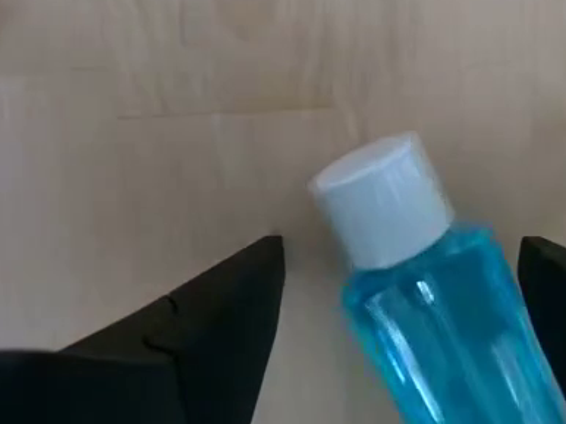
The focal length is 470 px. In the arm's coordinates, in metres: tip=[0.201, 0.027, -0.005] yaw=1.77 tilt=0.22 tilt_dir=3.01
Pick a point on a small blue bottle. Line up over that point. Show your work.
Small blue bottle: pixel (431, 295)
Where the gripper would land: (399, 254)
Gap right in the picture ~ 0.006 m
Gap up in the picture ~ -0.006 m
Picture right, in the arm's axes = (cos(yaw), sin(yaw)) = (cos(1.77), sin(1.77)) = (-0.198, 0.980)
Picture up, in the arm's axes = (-sin(yaw), cos(yaw)) = (-0.980, -0.198)
Move = gap right * picture right + gap up * picture up = 0.006 * (-0.198, 0.980) + (-0.006) * (-0.980, -0.198) = (0.005, 0.007) m
Target = tip + move = (0.201, 0.027) + (0.005, 0.007) = (0.206, 0.034) m
Distance to move = sqrt(0.005**2 + 0.007**2) = 0.009 m
Lined up already (within 0.02 m)? 0.009 < 0.02, so yes
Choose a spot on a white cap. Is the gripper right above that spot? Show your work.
White cap: pixel (376, 191)
Where the gripper would land: (399, 254)
Gap right in the picture ~ -0.007 m
Gap up in the picture ~ 0.017 m
Picture right, in the arm's axes = (cos(yaw), sin(yaw)) = (cos(1.77), sin(1.77)) = (-0.198, 0.980)
Picture up, in the arm's axes = (-sin(yaw), cos(yaw)) = (-0.980, -0.198)
Move = gap right * picture right + gap up * picture up = -0.007 * (-0.198, 0.980) + 0.017 * (-0.980, -0.198) = (-0.015, -0.010) m
Target = tip + move = (0.201, 0.027) + (-0.015, -0.010) = (0.186, 0.017) m
Distance to move = sqrt((-0.015)**2 + (-0.010)**2) = 0.018 m
Lined up (within 0.02 m)? 0.018 < 0.02, so yes
